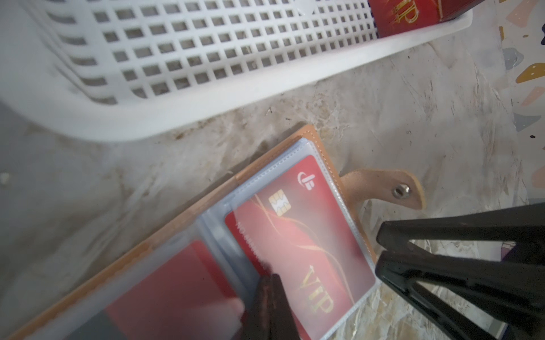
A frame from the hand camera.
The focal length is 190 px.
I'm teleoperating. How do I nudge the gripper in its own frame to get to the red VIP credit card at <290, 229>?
0.011 m to the right; 0.022 m up; 0.013 m forward

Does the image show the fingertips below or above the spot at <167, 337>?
Above

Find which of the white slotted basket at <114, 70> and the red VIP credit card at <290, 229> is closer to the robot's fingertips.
The red VIP credit card

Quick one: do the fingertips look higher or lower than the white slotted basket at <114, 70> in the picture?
Lower

